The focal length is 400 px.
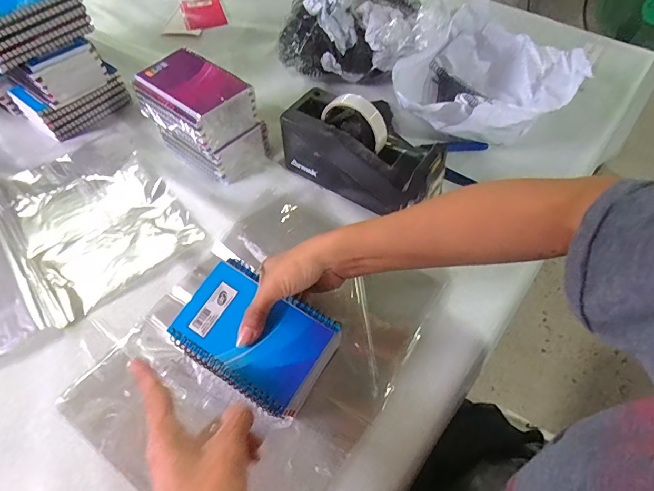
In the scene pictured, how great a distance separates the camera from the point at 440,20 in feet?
1.876

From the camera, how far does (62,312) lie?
43.7 cm

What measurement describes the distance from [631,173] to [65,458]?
6.847ft

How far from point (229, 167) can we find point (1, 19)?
0.307m

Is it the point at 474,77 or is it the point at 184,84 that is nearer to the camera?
the point at 184,84

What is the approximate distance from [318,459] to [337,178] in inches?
12.34

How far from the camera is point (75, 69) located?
54.9 cm

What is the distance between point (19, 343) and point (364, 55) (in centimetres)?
57.0

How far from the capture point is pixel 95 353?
1.361 feet

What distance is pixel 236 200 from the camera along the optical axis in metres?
0.523

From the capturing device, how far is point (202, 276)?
460 mm

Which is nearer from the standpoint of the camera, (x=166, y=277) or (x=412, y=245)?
(x=412, y=245)

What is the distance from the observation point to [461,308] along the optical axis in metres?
0.438

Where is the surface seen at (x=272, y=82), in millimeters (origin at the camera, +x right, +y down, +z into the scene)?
(-88, -264, 654)

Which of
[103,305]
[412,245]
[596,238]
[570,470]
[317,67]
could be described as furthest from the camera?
[317,67]

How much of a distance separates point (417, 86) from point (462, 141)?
0.365ft

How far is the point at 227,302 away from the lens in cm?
37.4

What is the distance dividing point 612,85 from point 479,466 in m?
0.618

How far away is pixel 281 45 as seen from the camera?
1.959 feet

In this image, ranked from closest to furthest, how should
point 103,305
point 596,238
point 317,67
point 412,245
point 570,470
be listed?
point 570,470 < point 596,238 < point 412,245 < point 103,305 < point 317,67

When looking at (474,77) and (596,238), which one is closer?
(596,238)

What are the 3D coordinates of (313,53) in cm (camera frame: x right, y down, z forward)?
(-2.0, -29.1, 61.3)

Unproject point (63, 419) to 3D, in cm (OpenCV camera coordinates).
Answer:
(-24.7, 16.3, 37.9)
